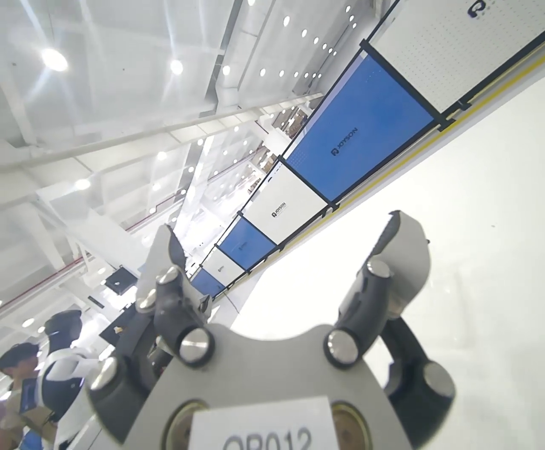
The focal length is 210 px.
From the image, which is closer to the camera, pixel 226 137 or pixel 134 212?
pixel 134 212

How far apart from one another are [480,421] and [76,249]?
8.68m

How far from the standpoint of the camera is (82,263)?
600.1 cm

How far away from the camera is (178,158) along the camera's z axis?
706.2cm

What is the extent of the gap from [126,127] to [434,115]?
727.5 cm

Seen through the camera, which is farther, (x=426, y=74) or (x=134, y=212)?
(x=134, y=212)

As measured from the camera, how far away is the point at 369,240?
39.7 cm

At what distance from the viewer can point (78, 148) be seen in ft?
15.41

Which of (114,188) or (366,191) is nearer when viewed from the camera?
(366,191)

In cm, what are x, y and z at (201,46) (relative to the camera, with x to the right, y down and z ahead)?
(-232.6, -532.3, 596.7)

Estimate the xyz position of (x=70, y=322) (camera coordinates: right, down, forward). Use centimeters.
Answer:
(-143.2, 74.5, 130.7)

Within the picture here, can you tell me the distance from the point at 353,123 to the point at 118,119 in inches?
254.64

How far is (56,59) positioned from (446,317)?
6.79m

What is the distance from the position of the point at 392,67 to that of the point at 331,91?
550 mm

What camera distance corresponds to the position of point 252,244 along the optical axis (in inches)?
146.20

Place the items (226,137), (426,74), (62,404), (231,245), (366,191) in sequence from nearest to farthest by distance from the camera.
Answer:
(62,404) < (426,74) < (366,191) < (231,245) < (226,137)

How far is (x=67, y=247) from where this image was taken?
18.663ft

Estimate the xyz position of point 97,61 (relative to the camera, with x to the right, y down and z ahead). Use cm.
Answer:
(-410.0, -355.7, 433.3)

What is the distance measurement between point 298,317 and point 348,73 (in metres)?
2.29

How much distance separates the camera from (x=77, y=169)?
4.59 meters

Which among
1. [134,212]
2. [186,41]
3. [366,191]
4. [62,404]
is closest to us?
[62,404]

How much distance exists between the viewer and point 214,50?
6.37 m

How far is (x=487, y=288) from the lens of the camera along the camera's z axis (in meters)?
0.18
